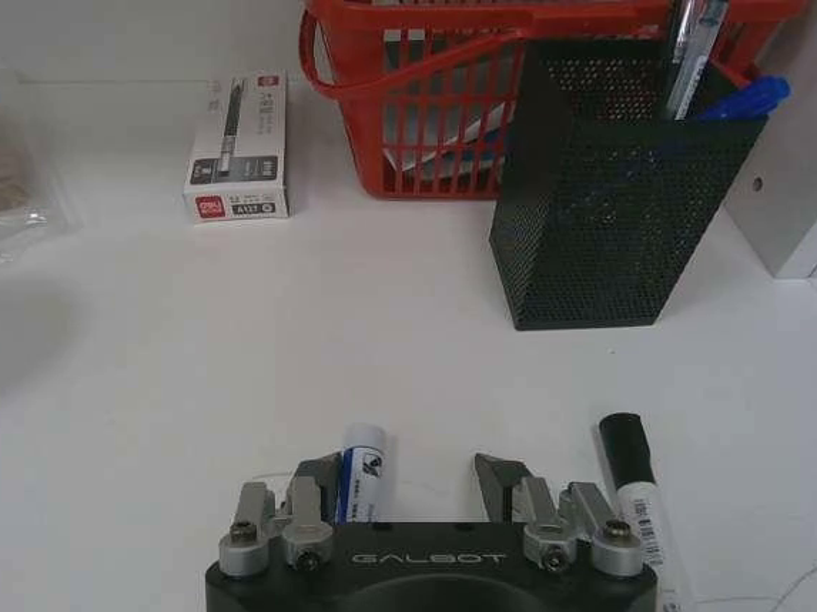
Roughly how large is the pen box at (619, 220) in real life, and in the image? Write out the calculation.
True size ≈ 12.7 cm
Endpoints: (599, 325), (654, 42)
Size in pixels = √((654 − 599)² + (325 − 42)²) = 288 px
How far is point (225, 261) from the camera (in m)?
0.308
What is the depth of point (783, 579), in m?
0.203
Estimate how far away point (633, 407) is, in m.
0.249
